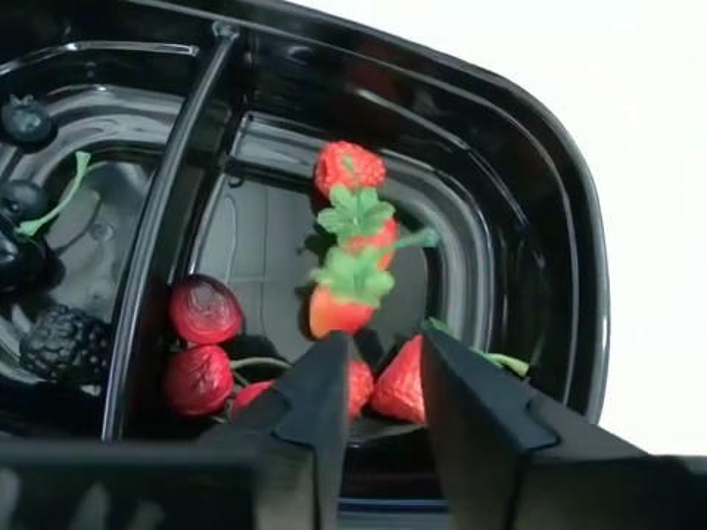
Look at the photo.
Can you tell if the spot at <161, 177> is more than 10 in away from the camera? Nope.
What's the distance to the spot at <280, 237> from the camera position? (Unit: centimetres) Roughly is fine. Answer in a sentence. The spot at <280, 237> is at a depth of 19 cm.
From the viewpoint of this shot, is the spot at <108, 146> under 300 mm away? Yep.
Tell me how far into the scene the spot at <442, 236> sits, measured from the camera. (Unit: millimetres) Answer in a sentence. Relative to the camera, the spot at <442, 236> sits at a depth of 200 mm.
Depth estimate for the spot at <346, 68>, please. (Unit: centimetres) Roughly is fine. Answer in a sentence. The spot at <346, 68> sits 17 cm from the camera.
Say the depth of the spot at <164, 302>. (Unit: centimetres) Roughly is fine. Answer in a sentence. Looking through the camera, the spot at <164, 302> is about 15 cm away.
